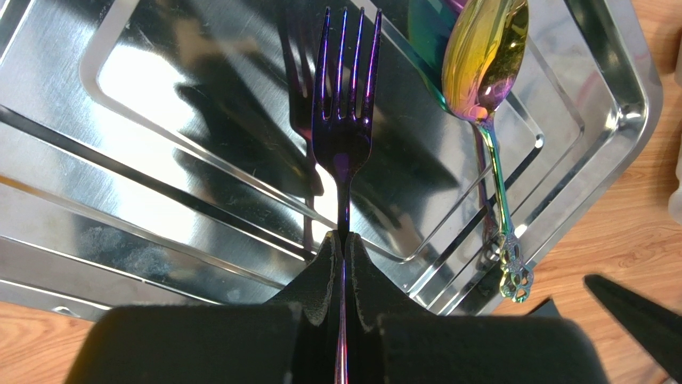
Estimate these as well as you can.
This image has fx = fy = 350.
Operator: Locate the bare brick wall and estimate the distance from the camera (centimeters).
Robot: no bare brick wall in this image
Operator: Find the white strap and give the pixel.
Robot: not in view
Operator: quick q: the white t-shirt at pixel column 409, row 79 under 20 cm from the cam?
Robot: no white t-shirt in this image
